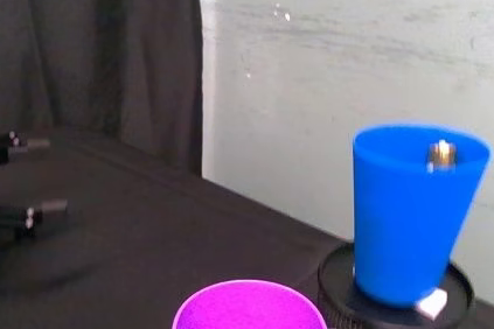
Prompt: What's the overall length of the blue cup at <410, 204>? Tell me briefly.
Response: Probably 9.1 centimeters.

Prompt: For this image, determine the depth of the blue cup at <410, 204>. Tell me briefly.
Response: I'd say 20.6 centimeters.

